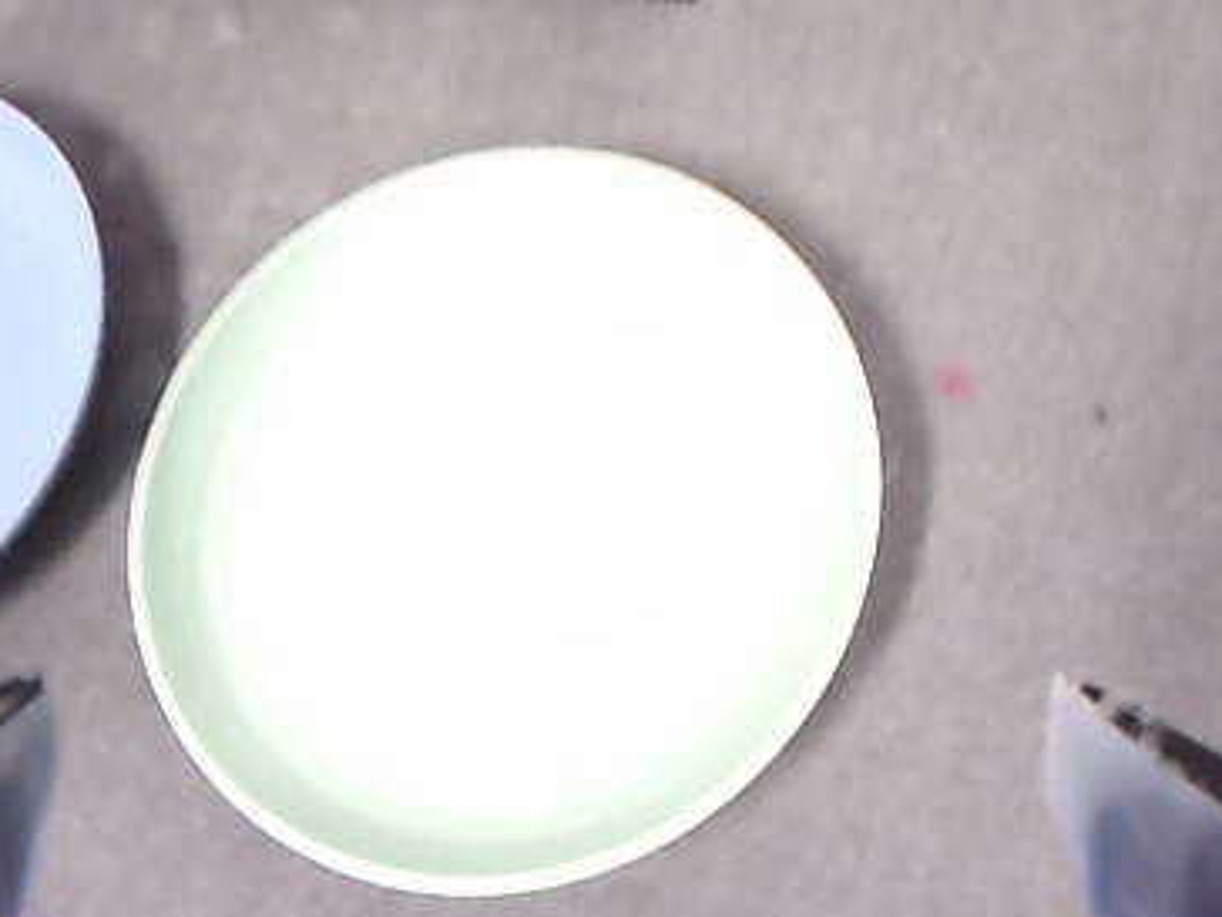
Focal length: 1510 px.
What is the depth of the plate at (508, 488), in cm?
40.9
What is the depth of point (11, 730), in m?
0.112
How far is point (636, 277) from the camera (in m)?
0.429
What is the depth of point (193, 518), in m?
0.433
